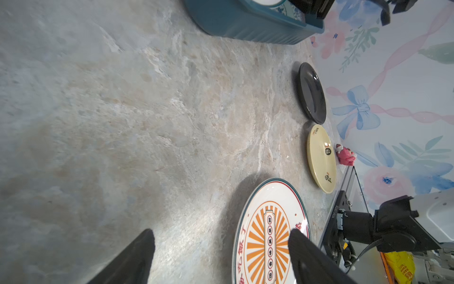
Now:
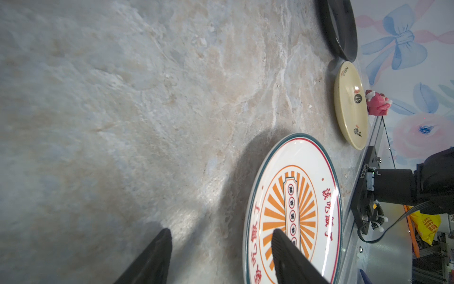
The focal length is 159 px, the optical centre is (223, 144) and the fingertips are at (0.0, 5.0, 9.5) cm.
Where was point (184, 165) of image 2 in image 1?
[199, 194]
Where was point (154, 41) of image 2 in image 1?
[189, 118]
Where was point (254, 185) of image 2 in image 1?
[242, 213]
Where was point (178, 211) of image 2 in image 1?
[192, 225]
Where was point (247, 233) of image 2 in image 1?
[235, 247]
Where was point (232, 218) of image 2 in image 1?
[225, 236]
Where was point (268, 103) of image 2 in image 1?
[255, 154]
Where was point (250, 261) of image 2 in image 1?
[237, 268]
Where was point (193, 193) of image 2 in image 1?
[202, 214]
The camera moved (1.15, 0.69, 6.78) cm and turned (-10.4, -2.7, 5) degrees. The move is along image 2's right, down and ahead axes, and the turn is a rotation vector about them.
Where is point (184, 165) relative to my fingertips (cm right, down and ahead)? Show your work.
Match in image 1: (199, 194)
Lens distortion: small
Corrected for the turn = (199, 194) rotated by (10.4, 2.7, -5) degrees = (210, 165)
Parallax in x = 210 - 184 = 26 px
Pixels from centre = 210 - 223 = -13 px
Depth = (focal length · move right - pixels from centre · move ahead) / parallax = (159 · 1.15 - (-13) · 6.78) / 26 = (182.85 - (-88.14)) / 26 = 270.99 / 26 = 10.4 cm
Right of the camera ≈ -2.5 cm
Down from the camera ≈ 1.2 cm
Offset = (right, down, depth) - fingertips = (-2.5, 1.2, 10.4) - (0.0, 5.0, 9.5) = (-2.5, -3.8, 0.9) cm
Between the fingers? no
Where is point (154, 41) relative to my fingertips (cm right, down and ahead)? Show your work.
Match in image 1: (189, 118)
Lens distortion: small
Corrected for the turn = (189, 118) rotated by (10.4, 2.7, -5) degrees = (192, 90)
Parallax in y = 90 - 41 = 49 px
Pixels from centre = 90 - 144 = -54 px
Depth = (focal length · move down - pixels from centre · move ahead) / parallax = (159 · 0.69 - (-54) · 6.78) / 49 = (109.71 - (-366.12)) / 49 = 475.83 / 49 = 9.7 cm
Right of the camera ≈ -4.2 cm
Down from the camera ≈ -5.9 cm
Offset = (right, down, depth) - fingertips = (-4.2, -5.9, 9.7) - (0.0, 5.0, 9.5) = (-4.2, -10.9, 0.2) cm
Between the fingers? no
